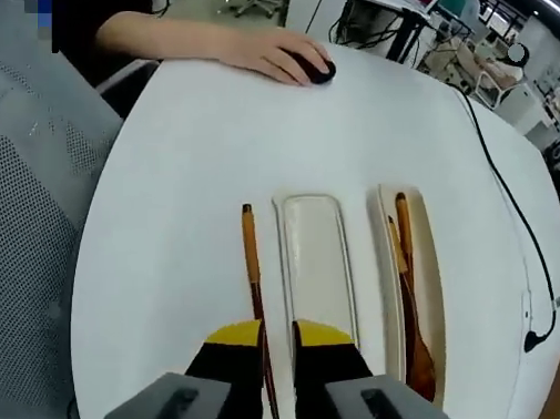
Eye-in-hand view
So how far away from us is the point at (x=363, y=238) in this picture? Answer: I'd estimate 19 cm.
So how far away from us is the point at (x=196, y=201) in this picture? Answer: I'd estimate 19 cm.
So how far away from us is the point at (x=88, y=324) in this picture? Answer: I'd estimate 13 cm.
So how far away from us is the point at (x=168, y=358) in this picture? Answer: I'd estimate 13 cm.
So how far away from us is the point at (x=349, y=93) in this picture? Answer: I'd estimate 28 cm.
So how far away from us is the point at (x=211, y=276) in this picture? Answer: I'd estimate 17 cm.
